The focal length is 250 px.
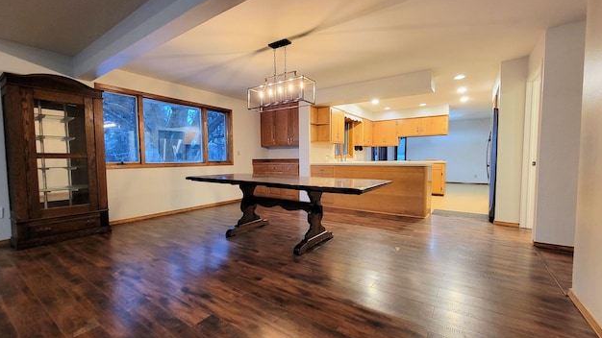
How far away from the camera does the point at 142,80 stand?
159 inches

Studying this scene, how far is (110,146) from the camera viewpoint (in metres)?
3.82

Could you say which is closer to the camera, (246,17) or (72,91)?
(246,17)

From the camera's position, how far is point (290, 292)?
183 cm

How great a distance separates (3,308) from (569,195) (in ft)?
15.7

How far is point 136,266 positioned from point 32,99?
7.51 feet

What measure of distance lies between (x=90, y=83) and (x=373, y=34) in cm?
377

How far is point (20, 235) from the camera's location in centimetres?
275

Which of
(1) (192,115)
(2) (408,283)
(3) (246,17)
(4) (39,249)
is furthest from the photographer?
(1) (192,115)

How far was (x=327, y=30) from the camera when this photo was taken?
2568mm

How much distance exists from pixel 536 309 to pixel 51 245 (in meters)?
4.52

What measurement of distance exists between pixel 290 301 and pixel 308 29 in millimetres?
2463

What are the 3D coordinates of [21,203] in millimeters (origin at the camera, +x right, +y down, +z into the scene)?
(-3032, 369, 2764)

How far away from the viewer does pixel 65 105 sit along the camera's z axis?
3.14 metres

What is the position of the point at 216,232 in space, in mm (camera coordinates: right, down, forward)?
(-1102, 836, 3317)

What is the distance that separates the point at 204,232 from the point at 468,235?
131 inches

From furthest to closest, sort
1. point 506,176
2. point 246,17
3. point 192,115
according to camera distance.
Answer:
point 192,115
point 506,176
point 246,17

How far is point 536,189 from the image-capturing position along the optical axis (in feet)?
8.97

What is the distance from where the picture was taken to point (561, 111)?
254 cm

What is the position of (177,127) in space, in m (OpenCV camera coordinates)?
(-2.28, -0.78, 4.68)

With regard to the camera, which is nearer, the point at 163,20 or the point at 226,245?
the point at 163,20

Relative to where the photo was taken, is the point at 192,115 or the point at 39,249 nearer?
the point at 39,249

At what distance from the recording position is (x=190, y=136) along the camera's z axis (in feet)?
16.1
